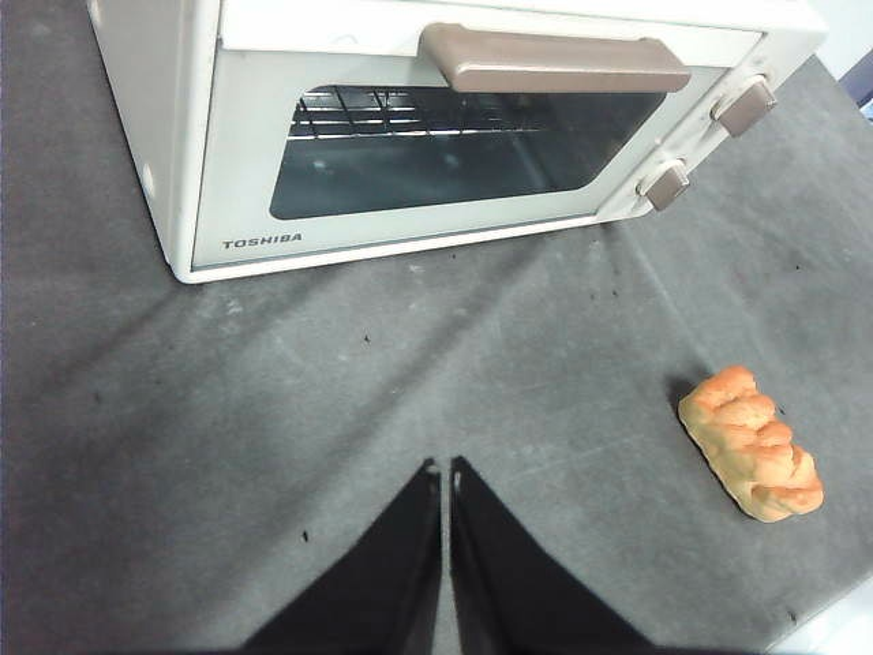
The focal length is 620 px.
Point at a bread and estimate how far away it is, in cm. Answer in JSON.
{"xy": [768, 474], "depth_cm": 39.6}
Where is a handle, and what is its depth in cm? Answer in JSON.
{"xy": [480, 62], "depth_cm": 22.7}
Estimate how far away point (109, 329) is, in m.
0.320
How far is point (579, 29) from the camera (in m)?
0.268
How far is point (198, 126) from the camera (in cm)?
23.1
